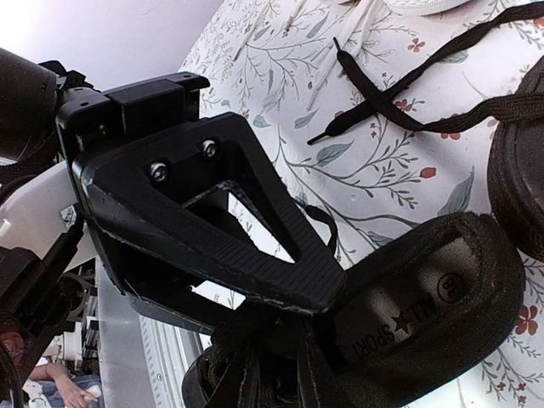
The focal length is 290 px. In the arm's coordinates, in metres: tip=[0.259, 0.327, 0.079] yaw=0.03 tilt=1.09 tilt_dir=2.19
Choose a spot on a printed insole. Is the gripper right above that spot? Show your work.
Printed insole: at (405, 302)
Going straight down, the gripper lands at: (356, 336)
Error right in the image: about 0.025 m
Error up in the image: about 0.014 m
Image right, in the arm's axes = (cos(yaw), sin(yaw)) = (cos(0.03), sin(0.03)) = (1.000, 0.030)
Image up, in the arm's axes = (-sin(yaw), cos(yaw)) = (-0.030, 1.000)
Move = error right * image right + error up * image up = 0.025 * (1.000, 0.030) + 0.014 * (-0.030, 1.000) = (0.025, 0.015) m
Goal = tip + move = (0.259, 0.327) + (0.025, 0.015) = (0.284, 0.342) m
Length of the move = sqrt(0.025^2 + 0.015^2) = 0.029 m
Lined up (within 0.02 m)? 0.029 >= 0.02, so no
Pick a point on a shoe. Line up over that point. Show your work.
Shoe: at (431, 302)
Going straight down, the gripper lands at: (356, 336)
Error right in the image: about 0.038 m
Error up in the image: about 0.013 m
Image right, in the arm's axes = (cos(yaw), sin(yaw)) = (cos(0.03), sin(0.03)) = (1.000, 0.030)
Image up, in the arm's axes = (-sin(yaw), cos(yaw)) = (-0.030, 1.000)
Move = error right * image right + error up * image up = 0.038 * (1.000, 0.030) + 0.013 * (-0.030, 1.000) = (0.038, 0.014) m
Goal = tip + move = (0.259, 0.327) + (0.038, 0.014) = (0.297, 0.341) m
Length of the move = sqrt(0.038^2 + 0.014^2) = 0.040 m
Lined up before the move (within 0.02 m)? 0.040 >= 0.02, so no
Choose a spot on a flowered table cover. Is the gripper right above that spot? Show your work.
Flowered table cover: at (382, 178)
Going straight down, the gripper lands at: (356, 336)
Error right in the image: about 0.016 m
Error up in the image: about 0.086 m
Image right, in the arm's axes = (cos(yaw), sin(yaw)) = (cos(0.03), sin(0.03)) = (1.000, 0.030)
Image up, in the arm's axes = (-sin(yaw), cos(yaw)) = (-0.030, 1.000)
Move = error right * image right + error up * image up = 0.016 * (1.000, 0.030) + 0.086 * (-0.030, 1.000) = (0.013, 0.086) m
Goal = tip + move = (0.259, 0.327) + (0.013, 0.086) = (0.272, 0.413) m
Length of the move = sqrt(0.013^2 + 0.086^2) = 0.087 m
Lined up (within 0.02 m)? 0.087 >= 0.02, so no
